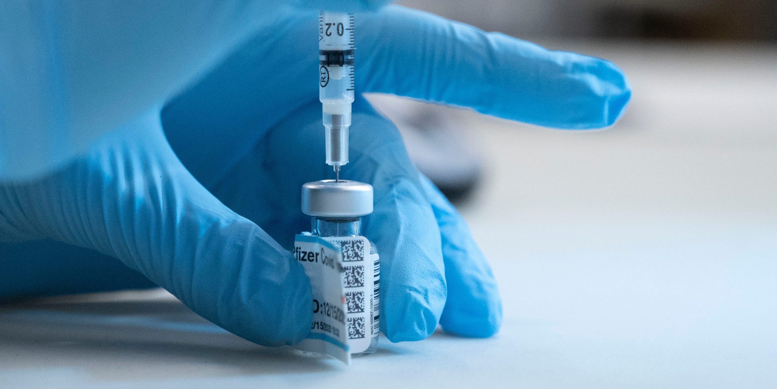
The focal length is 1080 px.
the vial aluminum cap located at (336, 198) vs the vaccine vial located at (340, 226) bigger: the vaccine vial
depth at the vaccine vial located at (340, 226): 20.9 cm
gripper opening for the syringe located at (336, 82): 0.7 cm
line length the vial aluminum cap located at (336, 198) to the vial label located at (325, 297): 1.8 cm
